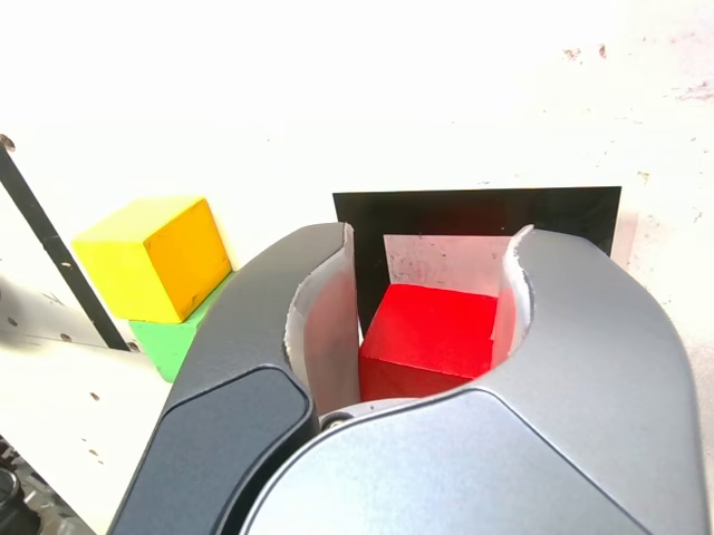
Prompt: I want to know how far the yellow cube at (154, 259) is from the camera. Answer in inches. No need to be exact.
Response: 6 inches.

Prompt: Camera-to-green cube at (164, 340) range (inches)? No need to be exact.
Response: 8 inches.

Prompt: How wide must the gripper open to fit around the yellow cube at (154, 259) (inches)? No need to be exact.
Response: 2 inches.

